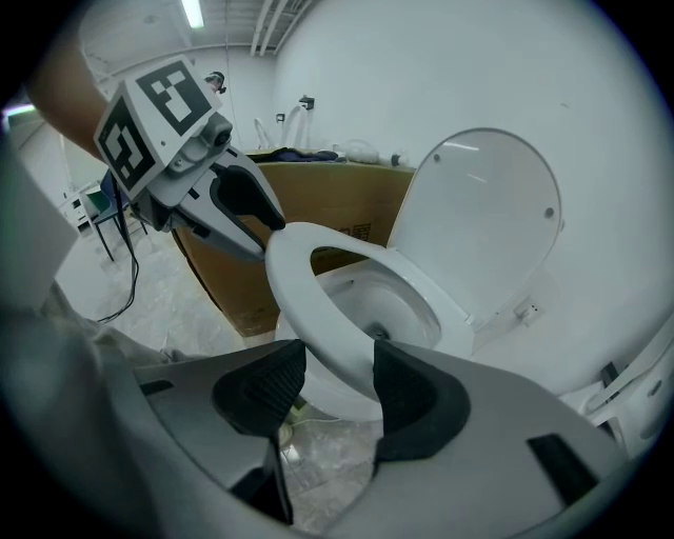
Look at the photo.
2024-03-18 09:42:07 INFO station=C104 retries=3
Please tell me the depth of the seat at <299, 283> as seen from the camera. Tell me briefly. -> It's 13.1 cm away.
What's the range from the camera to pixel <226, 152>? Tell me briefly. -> Close to 13.3 cm.
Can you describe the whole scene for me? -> Two grippers with black-tipped jaws are at a white toilet whose lid is open and whose seat is partly lifted. A brown cardboard surface stands behind the toilet, with dark cloth and white items on or near its top. The room has white walls, a pale shiny floor and a chair in the background.
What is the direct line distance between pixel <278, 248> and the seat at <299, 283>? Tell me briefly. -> The distance is about 4.1 cm.
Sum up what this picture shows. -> A fisheye view shows two grippers at the partly raised seat of a white toilet in a white-walled room.
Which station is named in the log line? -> Station C104
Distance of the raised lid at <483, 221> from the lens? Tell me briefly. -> It's 26.1 cm away.
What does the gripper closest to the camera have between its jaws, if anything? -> The rim of a white toilet seat is between its jaws.
